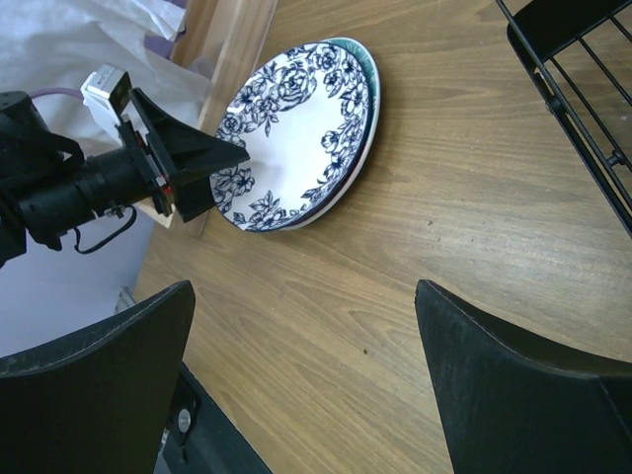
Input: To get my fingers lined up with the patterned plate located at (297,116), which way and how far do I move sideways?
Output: The left-right offset of the patterned plate located at (297,116) with respect to the end effector is 1.5 cm to the left.
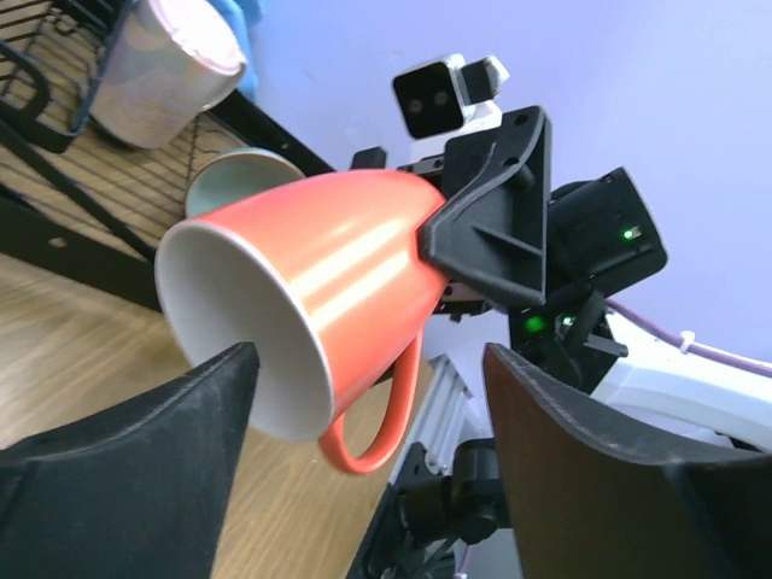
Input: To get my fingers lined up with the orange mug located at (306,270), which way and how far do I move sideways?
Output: The left-right offset of the orange mug located at (306,270) with respect to the end effector is 1.6 cm to the left.
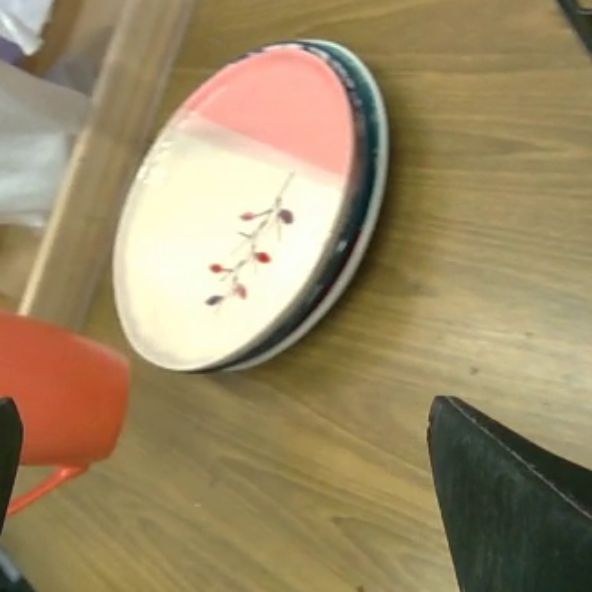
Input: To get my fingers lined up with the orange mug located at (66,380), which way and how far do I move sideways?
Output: The left-right offset of the orange mug located at (66,380) with respect to the end effector is 8.8 cm to the left.
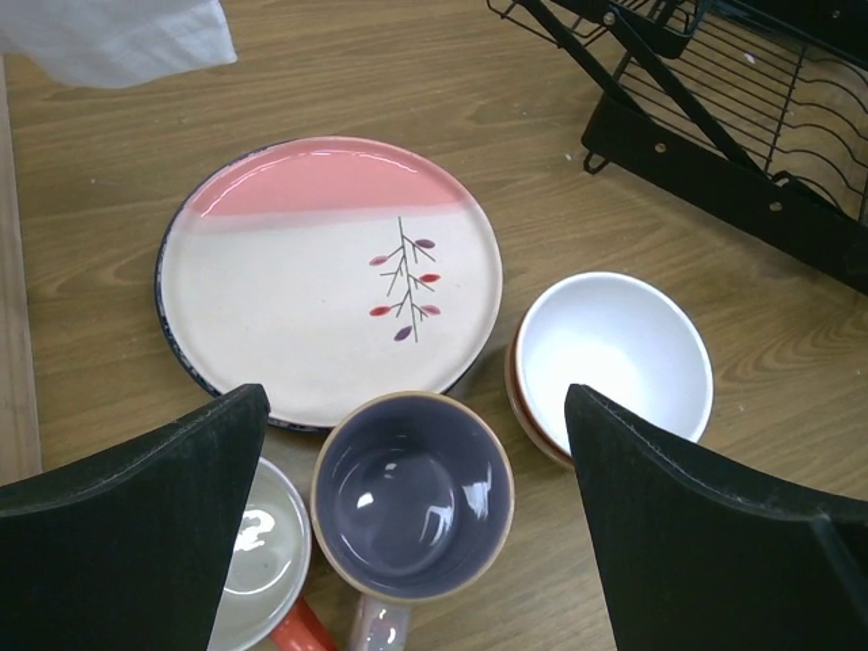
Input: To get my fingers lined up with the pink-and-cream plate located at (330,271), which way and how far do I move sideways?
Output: The left-right offset of the pink-and-cream plate located at (330,271) with respect to the end effector is 6.1 cm to the left.
